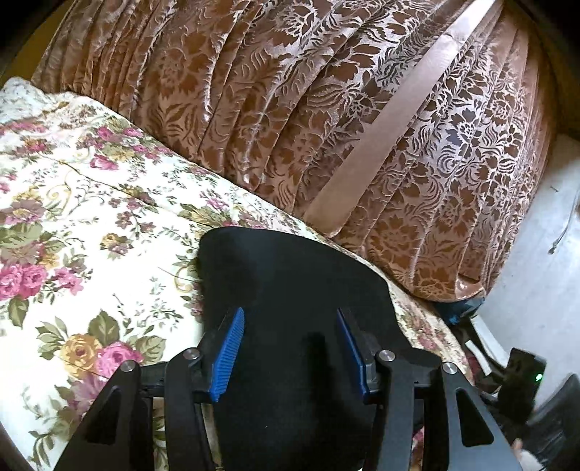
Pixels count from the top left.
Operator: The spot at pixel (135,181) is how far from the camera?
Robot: around 0.261 meters
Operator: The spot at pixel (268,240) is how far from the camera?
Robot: around 0.204 meters
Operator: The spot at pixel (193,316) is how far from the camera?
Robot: around 0.174 meters
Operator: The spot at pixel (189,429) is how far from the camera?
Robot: around 0.039 meters
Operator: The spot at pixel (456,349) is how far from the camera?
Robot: around 0.605 meters
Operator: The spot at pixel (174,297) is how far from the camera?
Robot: around 0.175 meters
